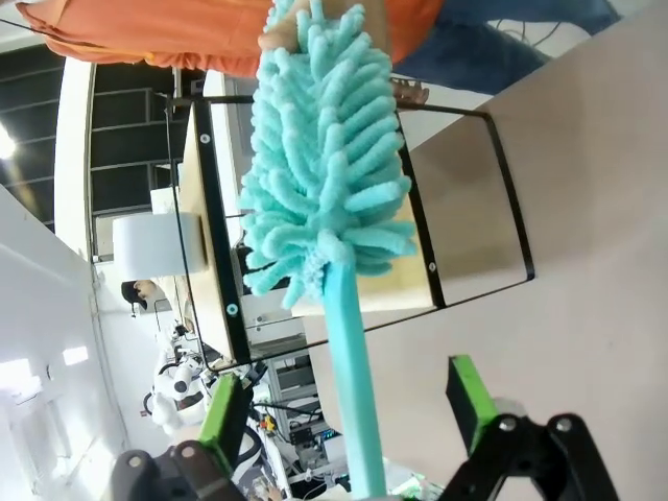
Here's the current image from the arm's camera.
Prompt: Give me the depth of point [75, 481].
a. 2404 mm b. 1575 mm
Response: a

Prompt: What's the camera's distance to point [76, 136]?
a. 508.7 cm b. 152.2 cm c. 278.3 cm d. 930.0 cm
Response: a

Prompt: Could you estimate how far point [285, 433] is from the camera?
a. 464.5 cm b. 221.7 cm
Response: b

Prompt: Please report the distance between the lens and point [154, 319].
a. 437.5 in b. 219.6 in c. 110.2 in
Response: b

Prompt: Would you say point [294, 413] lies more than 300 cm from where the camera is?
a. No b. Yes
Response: a

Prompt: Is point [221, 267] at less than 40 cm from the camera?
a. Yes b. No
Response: a

